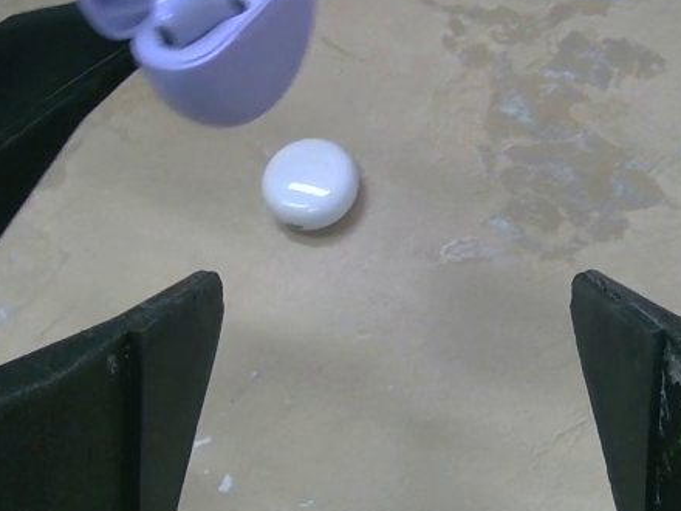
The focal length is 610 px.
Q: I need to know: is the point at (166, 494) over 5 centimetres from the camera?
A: yes
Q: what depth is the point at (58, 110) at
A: 12.9 centimetres
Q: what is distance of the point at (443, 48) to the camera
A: 34.9 centimetres
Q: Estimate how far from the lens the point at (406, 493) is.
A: 26.0 centimetres
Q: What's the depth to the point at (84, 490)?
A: 9.2 centimetres
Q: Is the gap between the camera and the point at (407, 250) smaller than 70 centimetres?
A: yes
